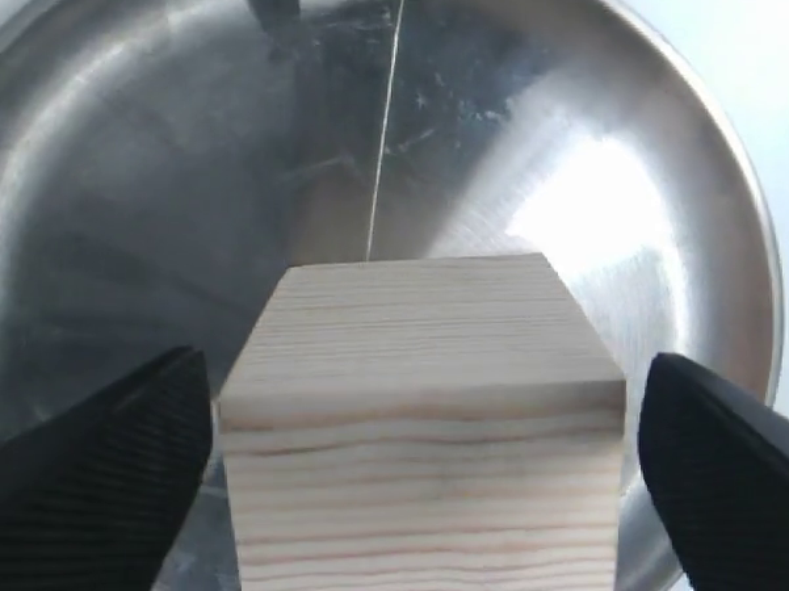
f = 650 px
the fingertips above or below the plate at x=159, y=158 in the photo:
below
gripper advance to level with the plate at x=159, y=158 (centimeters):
8.0
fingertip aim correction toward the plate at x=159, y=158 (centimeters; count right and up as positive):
(-7.3, +3.4)
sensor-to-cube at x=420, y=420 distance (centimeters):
10.9
